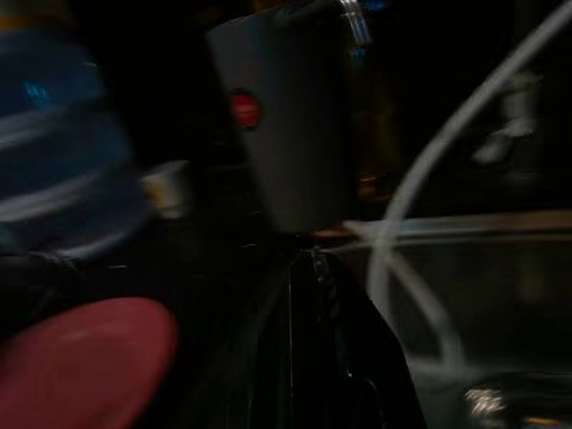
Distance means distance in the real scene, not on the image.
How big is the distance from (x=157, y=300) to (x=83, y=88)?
1.163ft

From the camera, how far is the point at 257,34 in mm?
337

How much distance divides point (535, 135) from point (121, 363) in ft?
1.491

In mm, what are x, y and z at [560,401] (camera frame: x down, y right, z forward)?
(193, 275, 359)

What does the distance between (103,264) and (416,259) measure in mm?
427

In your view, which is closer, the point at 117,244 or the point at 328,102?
the point at 328,102

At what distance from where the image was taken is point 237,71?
0.364 meters

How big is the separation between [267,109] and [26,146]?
354mm

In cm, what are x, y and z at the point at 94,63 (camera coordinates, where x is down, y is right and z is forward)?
(-22.5, -29.6, 55.7)

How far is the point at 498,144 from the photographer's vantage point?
1.232 feet

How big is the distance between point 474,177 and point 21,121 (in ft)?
1.896

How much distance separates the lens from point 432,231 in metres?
0.406

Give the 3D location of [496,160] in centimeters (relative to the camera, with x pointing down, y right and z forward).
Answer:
(-5.2, 22.9, 38.8)

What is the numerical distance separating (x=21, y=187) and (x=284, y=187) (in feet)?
1.231

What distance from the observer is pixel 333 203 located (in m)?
0.422

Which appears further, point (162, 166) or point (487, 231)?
point (162, 166)

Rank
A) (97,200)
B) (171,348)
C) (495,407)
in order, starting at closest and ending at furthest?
(171,348) < (495,407) < (97,200)

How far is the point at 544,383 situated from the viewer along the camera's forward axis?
0.375 m

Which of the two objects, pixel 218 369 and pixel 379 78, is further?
pixel 379 78

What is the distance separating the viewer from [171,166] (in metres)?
0.603

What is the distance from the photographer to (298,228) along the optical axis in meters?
0.431

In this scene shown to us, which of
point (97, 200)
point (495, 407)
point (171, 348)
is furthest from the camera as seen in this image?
point (97, 200)

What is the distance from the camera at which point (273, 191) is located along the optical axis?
0.420 metres
